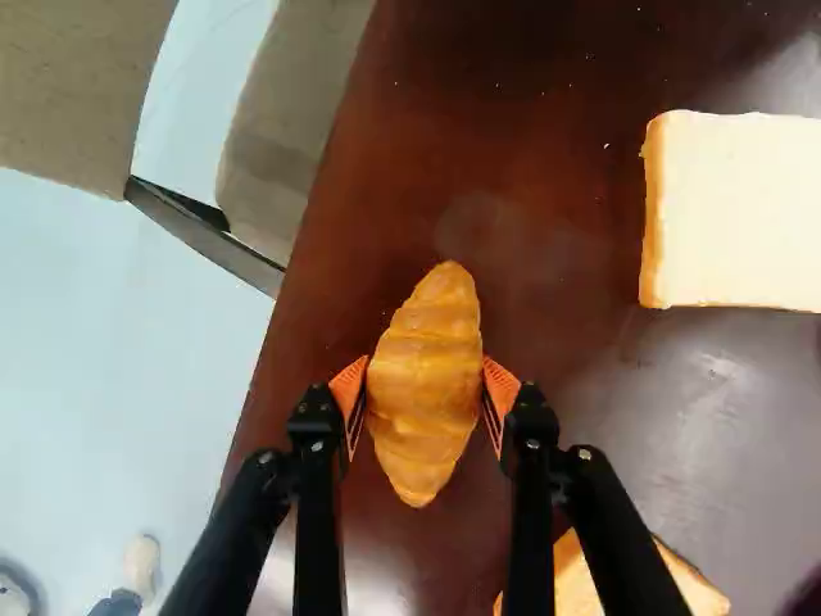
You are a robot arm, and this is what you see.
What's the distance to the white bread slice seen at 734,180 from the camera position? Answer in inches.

6.6 inches

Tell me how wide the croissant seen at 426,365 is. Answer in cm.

5.9 centimeters

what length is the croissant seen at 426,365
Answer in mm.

135 millimeters

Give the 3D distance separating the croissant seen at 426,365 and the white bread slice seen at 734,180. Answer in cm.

20.3 centimeters

